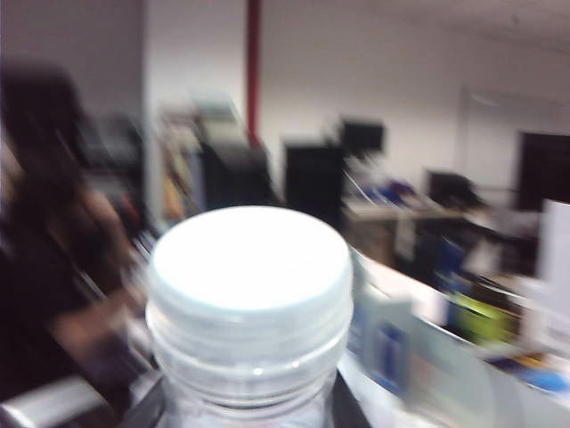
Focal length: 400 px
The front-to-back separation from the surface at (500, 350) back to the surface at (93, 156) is 154cm.
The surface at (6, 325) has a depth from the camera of 126cm.
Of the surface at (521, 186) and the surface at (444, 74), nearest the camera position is the surface at (521, 186).
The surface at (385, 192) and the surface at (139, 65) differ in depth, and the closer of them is the surface at (139, 65).
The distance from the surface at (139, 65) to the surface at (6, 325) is 194cm.
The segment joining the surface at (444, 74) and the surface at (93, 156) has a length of 317cm.
